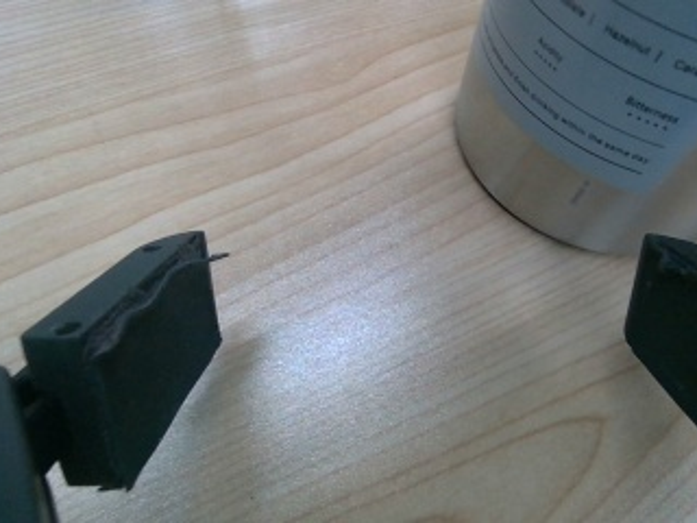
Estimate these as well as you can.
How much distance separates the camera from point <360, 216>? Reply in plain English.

12.9 centimetres from the camera.

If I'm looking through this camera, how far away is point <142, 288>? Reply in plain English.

I'd say 7.5 centimetres.

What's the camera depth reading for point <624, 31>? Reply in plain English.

Close to 7.5 centimetres.

